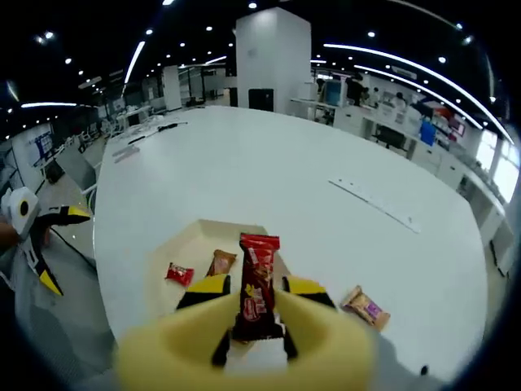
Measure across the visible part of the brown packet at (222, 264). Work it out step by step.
Physical span: about 3.0 cm
Opposite edges: (211, 261), (231, 267)
Span in the image = sqrt((231 - 211)^2 + (267 - 261)^2) = 21 px
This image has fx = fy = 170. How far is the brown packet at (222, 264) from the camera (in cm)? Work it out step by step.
Distance from the camera = focal length * physical span / span in the image = 170 * 3.0 / 21 = 24.3 cm
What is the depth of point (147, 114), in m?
3.893
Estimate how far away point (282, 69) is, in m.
2.183
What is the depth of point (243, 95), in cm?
284.4
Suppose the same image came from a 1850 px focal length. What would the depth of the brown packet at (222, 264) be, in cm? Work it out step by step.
Distance from the camera = focal length * physical span / span in the image = 1850 * 3.0 / 21 = 264.3 cm
